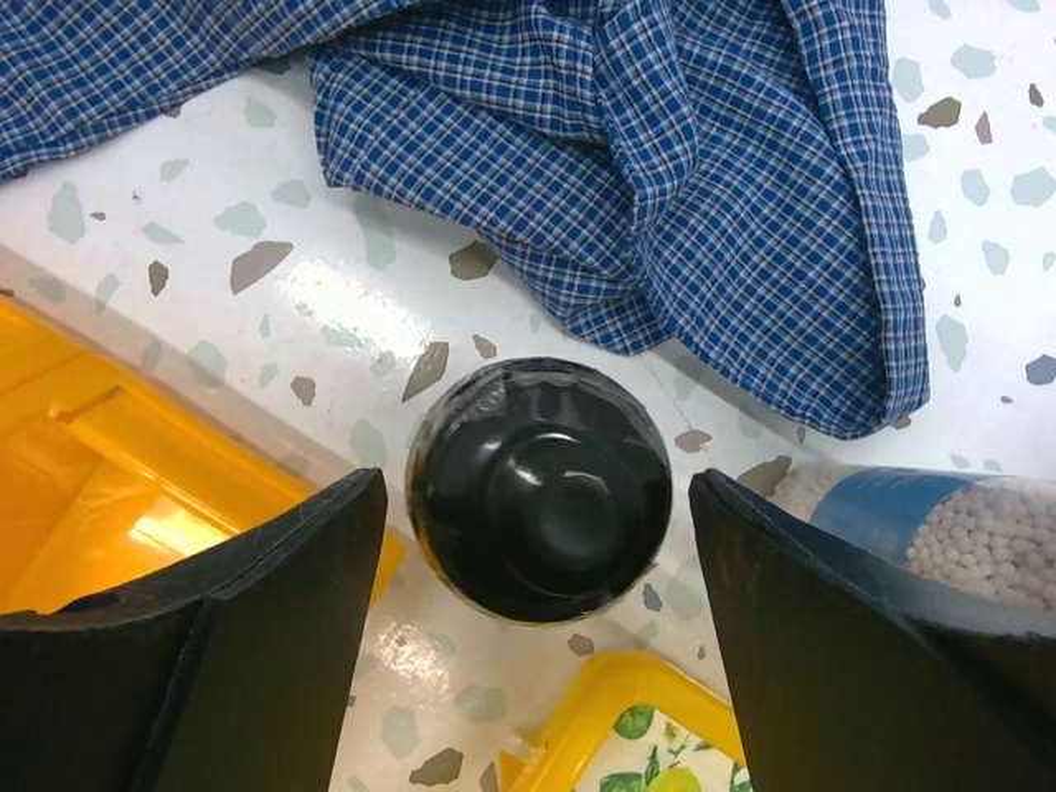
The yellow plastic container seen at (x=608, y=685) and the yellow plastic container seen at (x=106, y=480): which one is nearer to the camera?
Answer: the yellow plastic container seen at (x=608, y=685)
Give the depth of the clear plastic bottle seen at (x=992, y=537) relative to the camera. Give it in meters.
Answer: approx. 0.142 meters
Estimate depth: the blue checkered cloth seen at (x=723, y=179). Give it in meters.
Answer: approx. 0.219 meters
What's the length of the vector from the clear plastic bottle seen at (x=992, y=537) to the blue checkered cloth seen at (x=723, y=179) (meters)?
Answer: approx. 0.137 meters
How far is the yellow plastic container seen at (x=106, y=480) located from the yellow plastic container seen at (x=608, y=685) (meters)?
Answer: approx. 0.187 meters
